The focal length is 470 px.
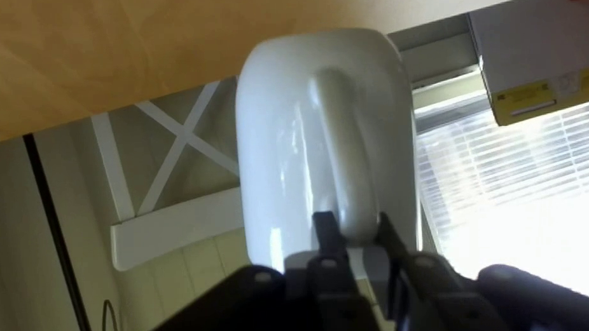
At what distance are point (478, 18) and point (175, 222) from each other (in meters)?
0.852

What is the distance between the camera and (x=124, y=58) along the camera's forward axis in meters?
0.333

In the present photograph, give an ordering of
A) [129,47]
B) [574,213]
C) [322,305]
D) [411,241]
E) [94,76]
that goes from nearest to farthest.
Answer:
[322,305]
[411,241]
[129,47]
[94,76]
[574,213]

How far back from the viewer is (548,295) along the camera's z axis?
0.113 meters

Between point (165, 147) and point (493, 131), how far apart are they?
86.6cm

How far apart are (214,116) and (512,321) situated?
957mm

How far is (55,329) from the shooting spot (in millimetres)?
1039

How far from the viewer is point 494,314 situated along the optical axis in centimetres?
9.9

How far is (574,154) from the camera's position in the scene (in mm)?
1332

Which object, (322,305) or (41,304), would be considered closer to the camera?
(322,305)

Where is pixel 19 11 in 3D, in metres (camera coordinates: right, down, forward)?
(-0.140, -0.079, 0.233)

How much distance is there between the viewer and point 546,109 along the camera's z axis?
118.7cm

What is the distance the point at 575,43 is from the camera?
1208mm

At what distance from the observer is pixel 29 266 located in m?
1.034

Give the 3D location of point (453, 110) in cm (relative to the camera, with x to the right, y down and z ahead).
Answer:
(41.3, -14.4, 125.3)

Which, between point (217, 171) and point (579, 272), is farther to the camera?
point (579, 272)

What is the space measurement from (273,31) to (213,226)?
694mm
